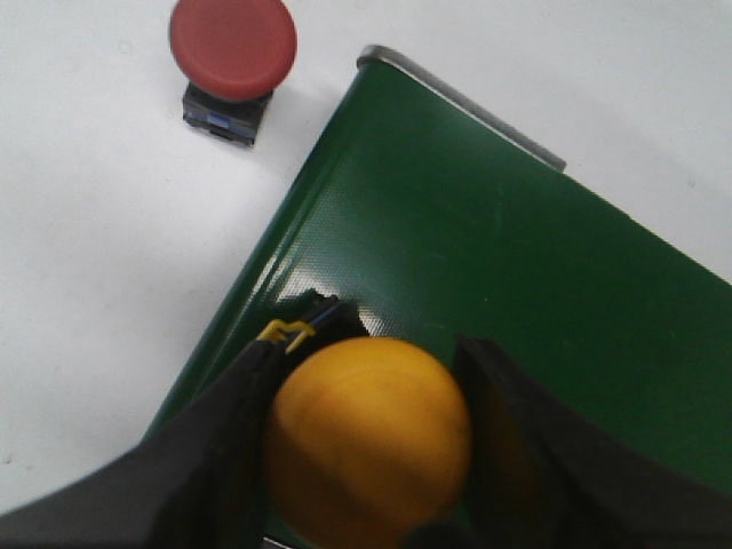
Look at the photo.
The nearer to the camera, of the surface at [684, 371] and the surface at [365, 344], is the surface at [365, 344].
Looking at the surface at [692, 160] and the surface at [404, 412], the camera sits closer to the surface at [404, 412].
The nearer to the camera, of the surface at [458, 214] and the surface at [319, 38], is the surface at [458, 214].
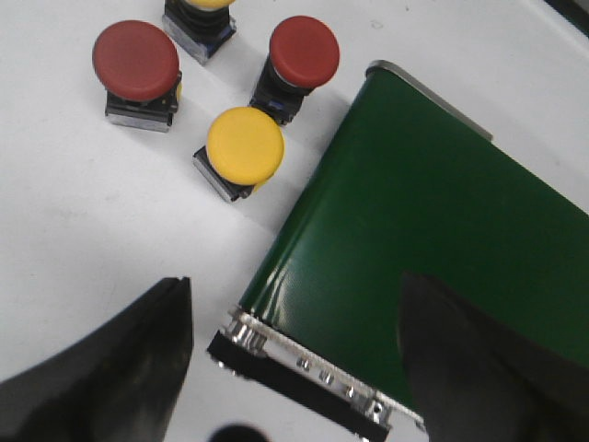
The nearer to the camera, of the surface at [87, 352] and the surface at [368, 55], is the surface at [87, 352].
Looking at the surface at [548, 412] and the surface at [336, 148], the camera sits closer to the surface at [548, 412].
The nearer to the camera, of the surface at [515, 363] and the surface at [63, 81], is the surface at [515, 363].
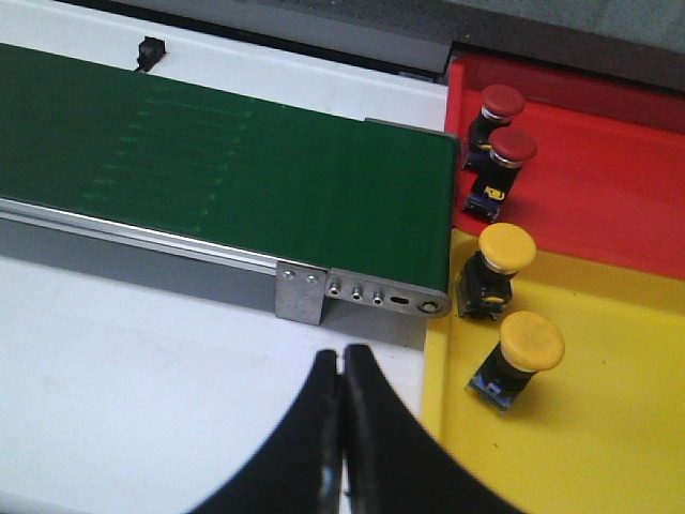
The nearer to the camera, of the surface at [270, 238] and the surface at [196, 117], is the surface at [270, 238].
Looking at the surface at [84, 442] and the surface at [481, 154], the camera sits closer to the surface at [84, 442].
The nearer to the camera, of the surface at [223, 346] and the surface at [491, 75], is the surface at [223, 346].
